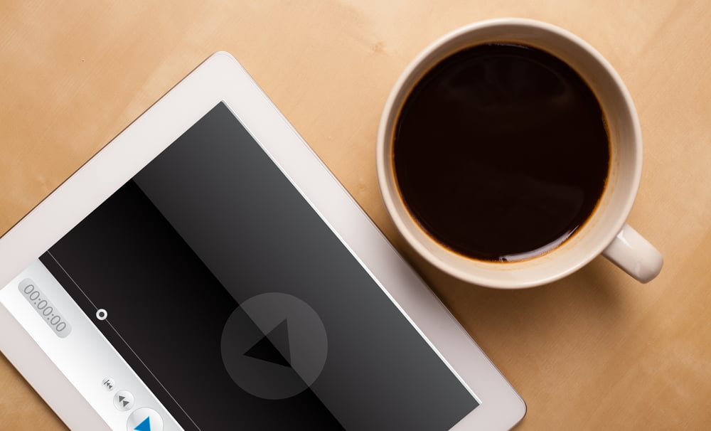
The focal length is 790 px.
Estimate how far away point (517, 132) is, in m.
0.36
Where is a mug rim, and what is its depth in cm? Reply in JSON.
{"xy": [474, 269], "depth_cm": 34.9}
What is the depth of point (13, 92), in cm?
39.2
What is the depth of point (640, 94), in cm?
38.5
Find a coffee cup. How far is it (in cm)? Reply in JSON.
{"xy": [513, 185], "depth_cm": 36.1}
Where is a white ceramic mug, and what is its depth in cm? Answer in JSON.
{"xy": [611, 200], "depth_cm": 34.7}
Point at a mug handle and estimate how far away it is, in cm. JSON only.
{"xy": [634, 254], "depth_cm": 33.5}
